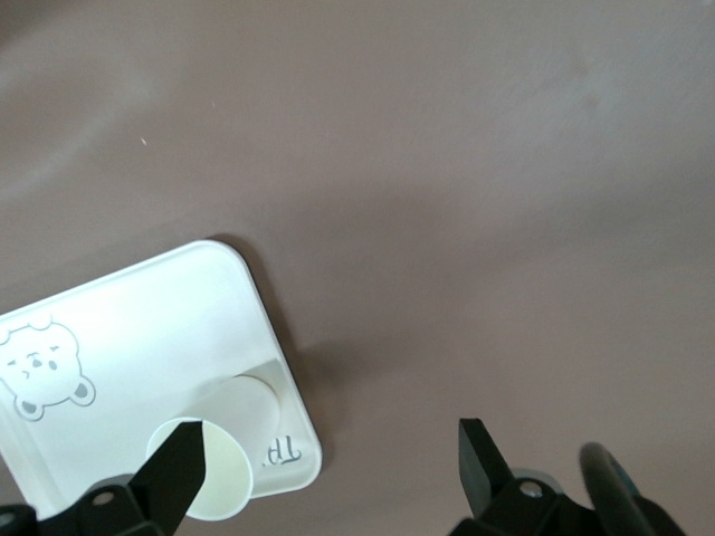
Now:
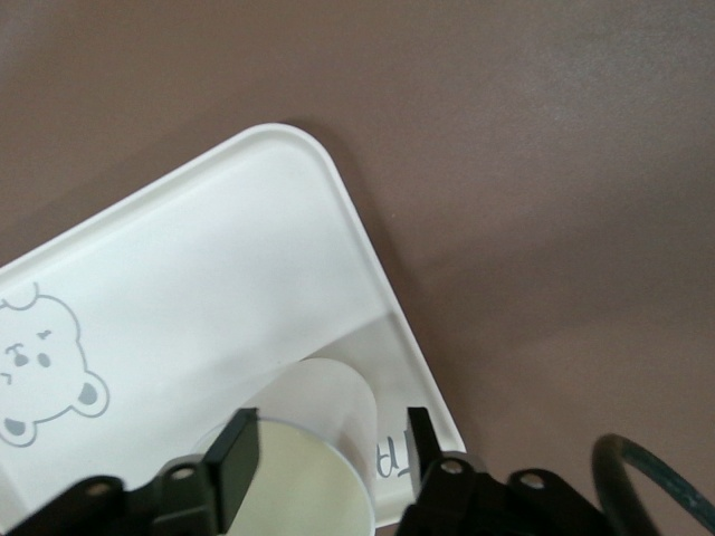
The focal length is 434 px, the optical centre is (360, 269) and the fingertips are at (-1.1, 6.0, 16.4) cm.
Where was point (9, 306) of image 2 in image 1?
[31, 327]
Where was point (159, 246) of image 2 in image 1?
[134, 301]
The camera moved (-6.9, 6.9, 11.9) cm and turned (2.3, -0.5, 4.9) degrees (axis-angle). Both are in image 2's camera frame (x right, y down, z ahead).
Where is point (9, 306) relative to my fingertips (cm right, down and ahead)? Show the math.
In image 1: (31, 327)
Lens distortion: small
Without the rotation = (31, 327) rotated by (-2.3, 0.5, -4.9) degrees = (41, 372)
Disparity in y = 372 - 306 = 66 px
Pixels from centre = 372 - 269 = 103 px
Depth = (focal length * move down - pixels from centre * move ahead) / disparity = (434 * 6.9 - 103 * 11.9) / 66 = (2994.6 - 1225.7) / 66 = 1768.9 / 66 = 26.8 cm
Right of the camera ~ -22.0 cm
Down from the camera ~ 2.3 cm
From the fingertips = (right, down, depth) - fingertips = (-22.0, 2.3, 26.8) - (-1.1, 6.0, 16.4) = (-20.9, -3.7, 10.4) cm
Would the fingertips close on that exact spot? no
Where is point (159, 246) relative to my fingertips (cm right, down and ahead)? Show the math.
In image 1: (134, 301)
Lens distortion: small
Without the rotation = (134, 301) rotated by (-2.3, 0.5, -4.9) degrees = (142, 337)
Disparity in y = 337 - 246 = 91 px
Pixels from centre = 337 - 269 = 68 px
Depth = (focal length * move down - pixels from centre * move ahead) / disparity = (434 * 6.9 - 68 * 11.9) / 91 = (2994.6 - 809.2) / 91 = 2185.4 / 91 = 24.0 cm
Right of the camera = (x - centre x) * depth / focal length = (159 - 360) * 24.0 / 434 = -11.1 cm
Down from the camera = (y - centre y) * depth / focal length = (246 - 269) * 24.0 / 434 = -1.3 cm
From the fingertips = (right, down, depth) - fingertips = (-11.1, -1.3, 24.0) - (-1.1, 6.0, 16.4) = (-10.0, -7.3, 7.6) cm
Would the fingertips close on that exact spot? no
